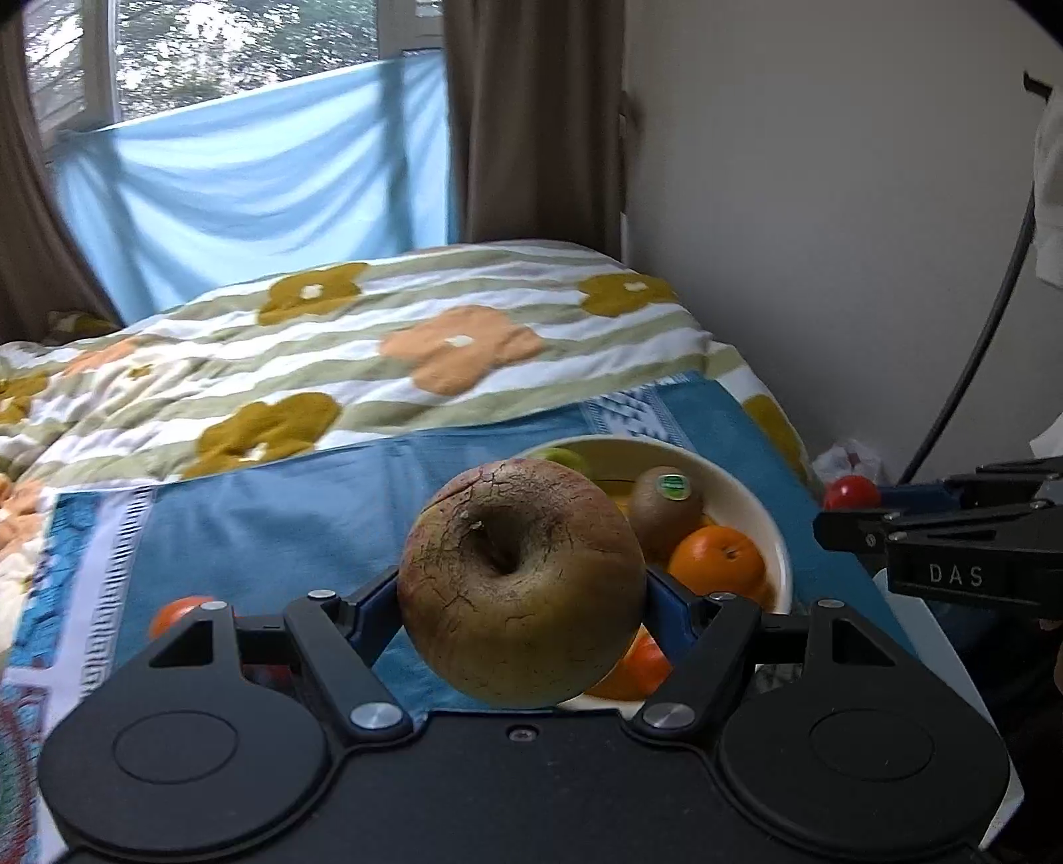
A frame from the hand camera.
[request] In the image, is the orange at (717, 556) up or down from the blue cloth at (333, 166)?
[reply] down
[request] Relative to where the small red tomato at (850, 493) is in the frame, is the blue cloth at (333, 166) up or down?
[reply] up
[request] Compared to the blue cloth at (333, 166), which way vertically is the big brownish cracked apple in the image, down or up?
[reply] down
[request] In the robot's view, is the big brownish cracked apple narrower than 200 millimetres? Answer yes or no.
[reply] yes
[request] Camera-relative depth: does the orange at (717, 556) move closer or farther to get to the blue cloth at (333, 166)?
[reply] farther
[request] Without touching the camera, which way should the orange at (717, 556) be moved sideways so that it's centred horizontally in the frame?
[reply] left
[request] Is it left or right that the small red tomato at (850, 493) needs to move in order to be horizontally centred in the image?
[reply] left
